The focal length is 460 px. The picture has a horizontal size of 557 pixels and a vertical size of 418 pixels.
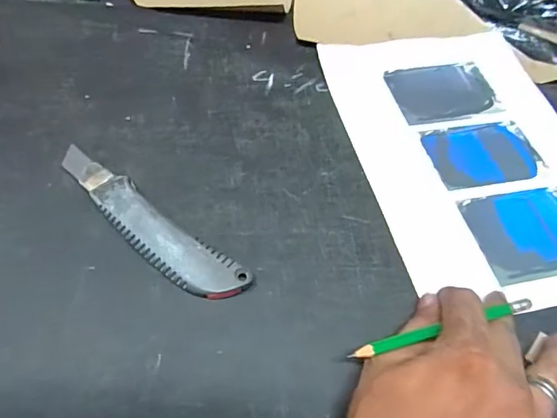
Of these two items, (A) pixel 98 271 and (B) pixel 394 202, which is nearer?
(A) pixel 98 271

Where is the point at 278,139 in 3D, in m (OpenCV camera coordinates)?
(0.000, -0.061, 0.402)

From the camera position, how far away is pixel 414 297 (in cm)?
32.2

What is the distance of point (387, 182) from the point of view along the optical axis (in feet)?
1.262

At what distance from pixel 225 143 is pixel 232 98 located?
0.189 feet

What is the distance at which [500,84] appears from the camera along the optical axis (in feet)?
1.554

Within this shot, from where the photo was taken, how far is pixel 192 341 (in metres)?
0.290

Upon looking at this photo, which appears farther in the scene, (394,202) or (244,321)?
(394,202)

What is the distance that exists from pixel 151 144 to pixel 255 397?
0.218 m

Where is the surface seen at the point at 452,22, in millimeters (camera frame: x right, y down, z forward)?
(197, -211, 529)

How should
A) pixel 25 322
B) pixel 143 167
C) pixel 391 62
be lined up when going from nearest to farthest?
pixel 25 322 < pixel 143 167 < pixel 391 62

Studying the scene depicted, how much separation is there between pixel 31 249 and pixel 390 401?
25.4cm

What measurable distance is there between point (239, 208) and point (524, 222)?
0.744 feet

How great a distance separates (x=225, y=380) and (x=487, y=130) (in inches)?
12.76

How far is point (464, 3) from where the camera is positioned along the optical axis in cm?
52.7

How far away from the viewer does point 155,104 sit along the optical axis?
41.1cm

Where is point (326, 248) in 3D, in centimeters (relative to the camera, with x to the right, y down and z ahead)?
(3.5, 2.9, 34.2)

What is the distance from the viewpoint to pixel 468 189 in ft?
1.263

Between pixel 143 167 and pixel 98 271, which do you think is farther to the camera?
pixel 143 167

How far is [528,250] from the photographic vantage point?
35.7 cm

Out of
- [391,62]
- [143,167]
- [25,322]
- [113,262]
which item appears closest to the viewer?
[25,322]

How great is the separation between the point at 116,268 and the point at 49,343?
62 mm

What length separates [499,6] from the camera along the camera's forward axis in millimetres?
514
